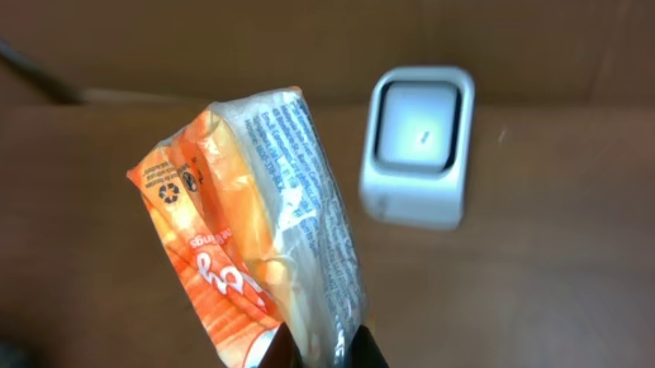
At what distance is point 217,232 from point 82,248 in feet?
1.79

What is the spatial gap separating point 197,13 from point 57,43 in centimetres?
27.4

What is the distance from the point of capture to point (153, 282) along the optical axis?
0.48 m

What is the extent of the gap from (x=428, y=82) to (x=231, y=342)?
1.011ft

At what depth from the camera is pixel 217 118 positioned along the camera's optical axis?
0.08 m

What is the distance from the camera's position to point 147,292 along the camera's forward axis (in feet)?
1.56

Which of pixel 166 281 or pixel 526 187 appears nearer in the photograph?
pixel 526 187

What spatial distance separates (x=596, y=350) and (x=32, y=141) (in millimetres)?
829

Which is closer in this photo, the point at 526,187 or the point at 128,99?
the point at 526,187

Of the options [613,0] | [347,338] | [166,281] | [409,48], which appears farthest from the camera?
[166,281]

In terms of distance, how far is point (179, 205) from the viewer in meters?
0.10

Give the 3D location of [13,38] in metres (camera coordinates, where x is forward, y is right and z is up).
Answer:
(0.600, -0.454, 0.211)

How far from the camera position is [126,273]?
1.638ft

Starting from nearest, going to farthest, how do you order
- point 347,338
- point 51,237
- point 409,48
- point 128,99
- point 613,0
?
1. point 347,338
2. point 613,0
3. point 409,48
4. point 51,237
5. point 128,99

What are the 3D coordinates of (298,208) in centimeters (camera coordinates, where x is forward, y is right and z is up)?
(8.4, -0.6, -0.5)

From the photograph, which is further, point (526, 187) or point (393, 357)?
point (526, 187)

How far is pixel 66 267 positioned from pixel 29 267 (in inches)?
2.79

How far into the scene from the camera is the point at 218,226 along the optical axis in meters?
0.09

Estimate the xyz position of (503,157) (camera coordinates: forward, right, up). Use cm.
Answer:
(39.9, 17.2, 2.6)

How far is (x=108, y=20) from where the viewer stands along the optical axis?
1.621 feet

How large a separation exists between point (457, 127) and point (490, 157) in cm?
8.1

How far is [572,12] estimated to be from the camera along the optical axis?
12.86 inches

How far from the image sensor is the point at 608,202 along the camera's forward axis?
0.35m
